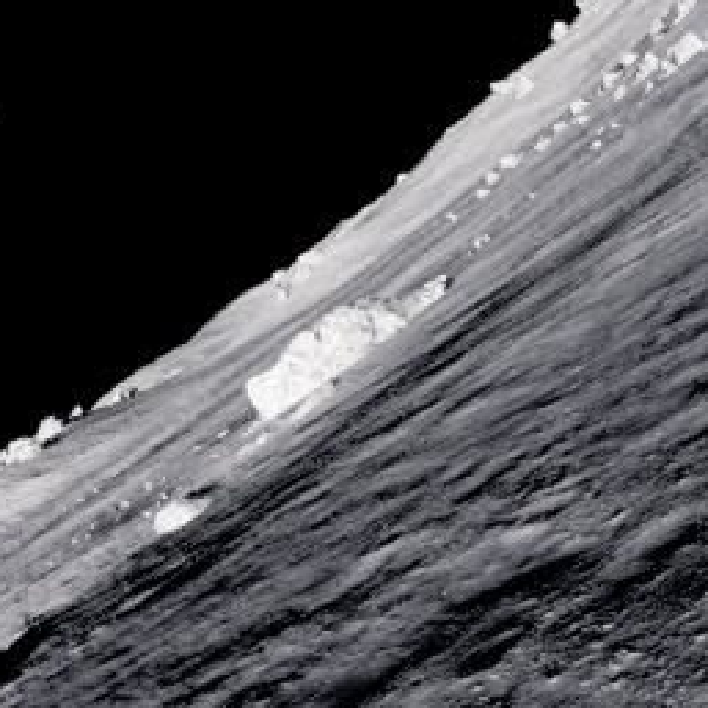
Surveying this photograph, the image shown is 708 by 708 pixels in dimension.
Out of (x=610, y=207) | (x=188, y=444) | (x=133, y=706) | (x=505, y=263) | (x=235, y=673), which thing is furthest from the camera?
(x=188, y=444)

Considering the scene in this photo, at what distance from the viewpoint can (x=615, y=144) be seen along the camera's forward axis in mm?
43286

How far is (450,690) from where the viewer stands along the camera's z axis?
6.07 m

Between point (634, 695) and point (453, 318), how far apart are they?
78.3ft

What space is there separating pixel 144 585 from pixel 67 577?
48.3ft

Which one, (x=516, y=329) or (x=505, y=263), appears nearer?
(x=516, y=329)

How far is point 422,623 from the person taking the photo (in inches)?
298

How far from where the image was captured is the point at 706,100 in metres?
34.5

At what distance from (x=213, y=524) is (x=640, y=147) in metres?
23.8

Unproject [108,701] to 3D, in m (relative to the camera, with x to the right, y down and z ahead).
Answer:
(-3.31, 4.68, 11.22)

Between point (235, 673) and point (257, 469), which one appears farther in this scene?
point (257, 469)

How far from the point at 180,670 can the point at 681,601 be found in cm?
697

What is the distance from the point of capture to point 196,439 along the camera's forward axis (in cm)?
4942

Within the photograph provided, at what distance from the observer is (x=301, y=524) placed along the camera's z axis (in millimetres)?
14631

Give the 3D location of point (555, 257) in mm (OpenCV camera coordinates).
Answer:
(5507, -2613, 26142)

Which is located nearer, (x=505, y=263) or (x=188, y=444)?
(x=505, y=263)

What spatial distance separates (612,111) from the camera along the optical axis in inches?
2529

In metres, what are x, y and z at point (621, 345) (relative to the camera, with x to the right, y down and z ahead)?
(3.61, -0.05, 12.82)

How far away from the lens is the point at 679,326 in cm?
1186

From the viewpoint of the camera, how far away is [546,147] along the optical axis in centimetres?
7629

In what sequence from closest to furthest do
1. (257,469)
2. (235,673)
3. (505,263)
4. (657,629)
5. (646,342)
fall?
(657,629)
(235,673)
(646,342)
(257,469)
(505,263)

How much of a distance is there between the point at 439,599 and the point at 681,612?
9.40 feet

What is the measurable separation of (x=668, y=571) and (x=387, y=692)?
87.0 inches
